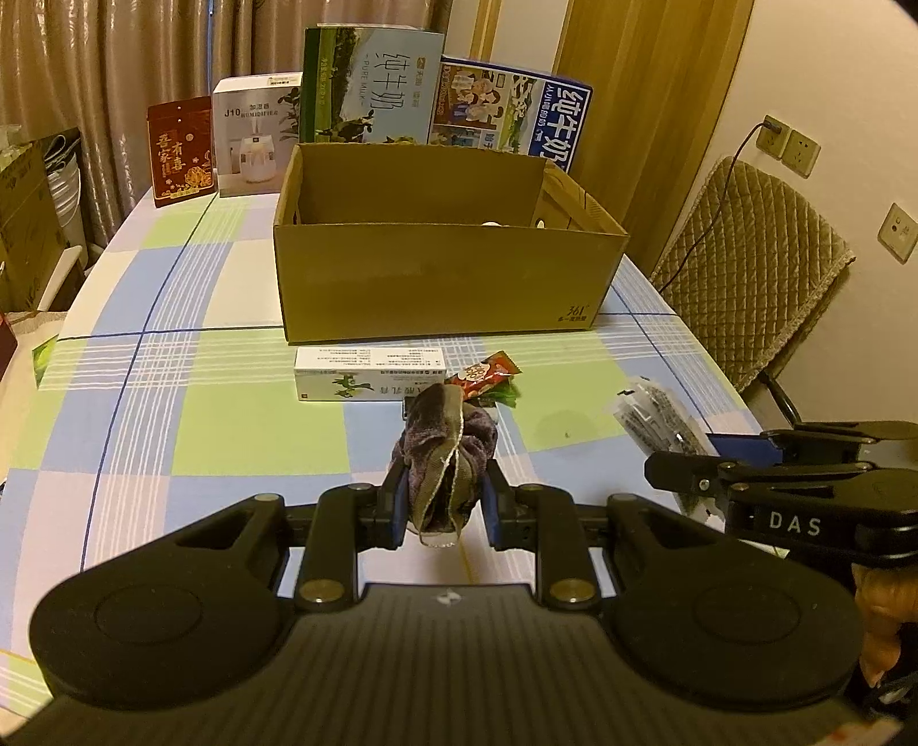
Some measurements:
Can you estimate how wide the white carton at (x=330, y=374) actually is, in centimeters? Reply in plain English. The white carton at (x=330, y=374) has a width of 4.6 cm.
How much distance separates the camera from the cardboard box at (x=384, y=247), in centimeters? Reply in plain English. The camera is separated from the cardboard box at (x=384, y=247) by 34.4 cm.
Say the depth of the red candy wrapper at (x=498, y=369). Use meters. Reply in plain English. Looking through the camera, the red candy wrapper at (x=498, y=369) is about 0.380 m away.
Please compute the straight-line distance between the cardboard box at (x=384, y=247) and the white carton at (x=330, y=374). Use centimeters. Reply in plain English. The estimated distance from the white carton at (x=330, y=374) to the cardboard box at (x=384, y=247) is 11.4 cm.
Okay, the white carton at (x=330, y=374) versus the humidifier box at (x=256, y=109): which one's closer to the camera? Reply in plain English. The nearer to the camera, of the white carton at (x=330, y=374) and the humidifier box at (x=256, y=109), is the white carton.
